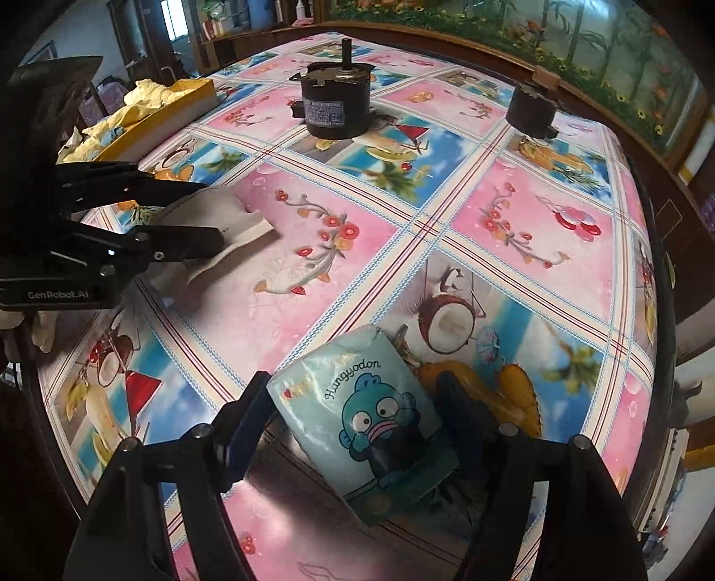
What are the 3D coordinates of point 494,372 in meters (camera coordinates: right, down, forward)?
(0.070, 0.035, 0.123)

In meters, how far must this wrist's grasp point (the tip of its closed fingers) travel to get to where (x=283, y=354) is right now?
0.04

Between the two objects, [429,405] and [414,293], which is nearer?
[429,405]

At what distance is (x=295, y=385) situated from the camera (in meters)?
0.10

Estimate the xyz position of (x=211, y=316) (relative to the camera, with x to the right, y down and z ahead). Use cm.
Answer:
(-7.9, 0.7, 13.8)

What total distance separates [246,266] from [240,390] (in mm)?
72

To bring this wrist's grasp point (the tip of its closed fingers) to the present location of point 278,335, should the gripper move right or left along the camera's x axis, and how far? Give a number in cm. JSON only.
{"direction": "left", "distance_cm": 3.9}

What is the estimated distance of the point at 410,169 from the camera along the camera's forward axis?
189 millimetres

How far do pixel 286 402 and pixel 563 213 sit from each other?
0.24m

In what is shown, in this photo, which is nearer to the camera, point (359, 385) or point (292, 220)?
point (359, 385)

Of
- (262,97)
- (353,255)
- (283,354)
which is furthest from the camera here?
(262,97)

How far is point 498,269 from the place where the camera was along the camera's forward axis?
0.15 meters

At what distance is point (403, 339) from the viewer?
0.434 ft

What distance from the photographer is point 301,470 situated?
4.14 inches

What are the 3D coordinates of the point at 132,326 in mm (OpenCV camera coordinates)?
(-142, 15, 134)

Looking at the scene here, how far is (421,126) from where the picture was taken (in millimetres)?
222

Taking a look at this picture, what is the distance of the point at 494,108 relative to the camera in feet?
0.87

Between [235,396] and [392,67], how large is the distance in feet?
1.60

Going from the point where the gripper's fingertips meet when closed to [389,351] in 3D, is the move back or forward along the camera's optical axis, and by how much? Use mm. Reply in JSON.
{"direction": "back", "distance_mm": 23}

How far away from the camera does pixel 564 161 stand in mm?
211

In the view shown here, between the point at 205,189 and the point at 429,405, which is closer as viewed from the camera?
the point at 429,405

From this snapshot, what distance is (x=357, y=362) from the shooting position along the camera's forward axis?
103mm

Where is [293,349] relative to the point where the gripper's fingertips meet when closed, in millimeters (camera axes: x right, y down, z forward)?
(-31, -14, 1)

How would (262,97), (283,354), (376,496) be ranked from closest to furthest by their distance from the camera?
(376,496) → (283,354) → (262,97)

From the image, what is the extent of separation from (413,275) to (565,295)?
0.10 metres

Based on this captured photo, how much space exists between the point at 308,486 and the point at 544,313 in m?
0.15

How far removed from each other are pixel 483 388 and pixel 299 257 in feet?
0.40
